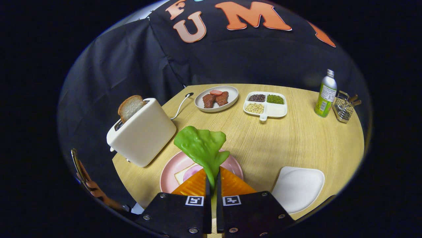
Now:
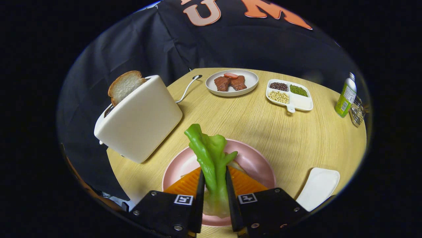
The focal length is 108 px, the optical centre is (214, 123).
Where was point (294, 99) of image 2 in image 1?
[268, 108]
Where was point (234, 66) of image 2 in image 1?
[222, 80]
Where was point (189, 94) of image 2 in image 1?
[182, 111]
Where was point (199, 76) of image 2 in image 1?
[191, 93]
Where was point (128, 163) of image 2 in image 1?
[133, 167]
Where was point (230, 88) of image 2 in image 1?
[215, 104]
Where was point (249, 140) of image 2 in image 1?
[226, 147]
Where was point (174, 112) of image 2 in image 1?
[170, 127]
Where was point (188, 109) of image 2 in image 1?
[181, 124]
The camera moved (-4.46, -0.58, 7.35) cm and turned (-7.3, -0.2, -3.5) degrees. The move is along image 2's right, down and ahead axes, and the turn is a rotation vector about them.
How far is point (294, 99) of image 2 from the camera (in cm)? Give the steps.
Same point in image 1: (268, 108)
Lens distortion: too large to triangulate
Depth ≈ 24.5 cm
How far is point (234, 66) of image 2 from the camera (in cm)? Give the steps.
Same point in image 1: (222, 80)
Lens distortion: too large to triangulate
Depth ≈ 66.0 cm
